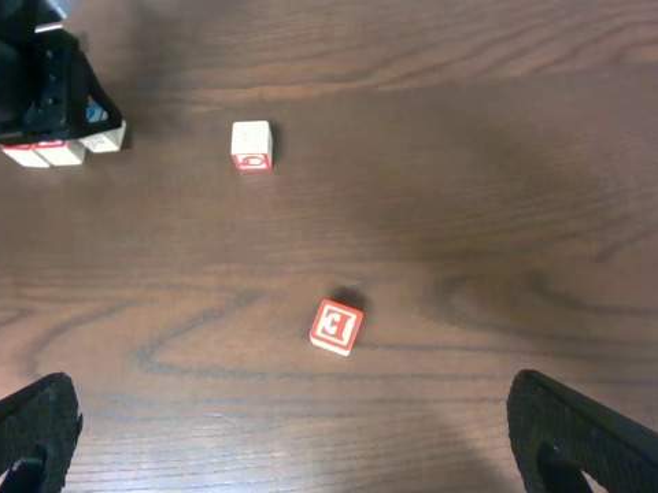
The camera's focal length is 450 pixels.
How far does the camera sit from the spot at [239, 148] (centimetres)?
The spot at [239, 148] sits about 36.3 centimetres away.
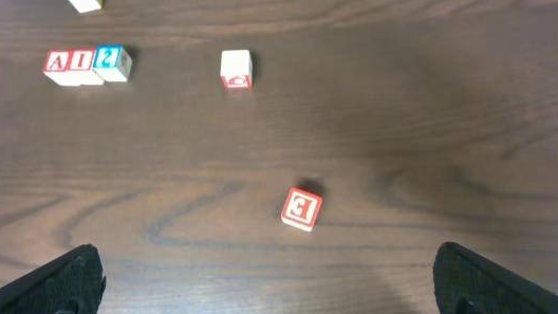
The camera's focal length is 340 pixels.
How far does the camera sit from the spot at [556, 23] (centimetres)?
The spot at [556, 23] sits about 39.1 centimetres away.
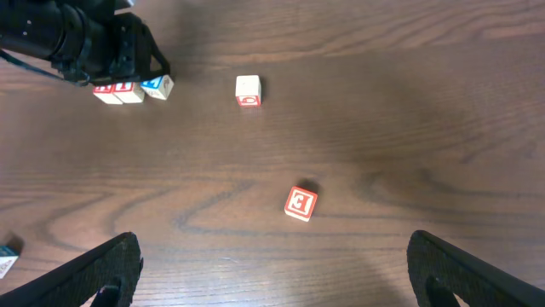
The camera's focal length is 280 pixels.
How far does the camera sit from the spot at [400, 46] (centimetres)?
The spot at [400, 46] sits about 40.1 centimetres away.
